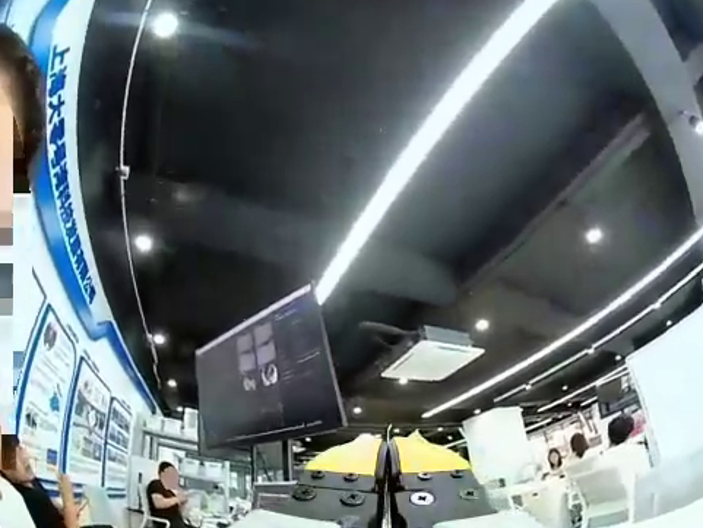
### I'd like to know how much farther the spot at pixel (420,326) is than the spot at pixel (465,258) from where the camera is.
56 cm

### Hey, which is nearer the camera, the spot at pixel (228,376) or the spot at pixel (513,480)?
the spot at pixel (228,376)

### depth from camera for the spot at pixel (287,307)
78 cm

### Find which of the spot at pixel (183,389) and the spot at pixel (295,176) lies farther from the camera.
the spot at pixel (183,389)

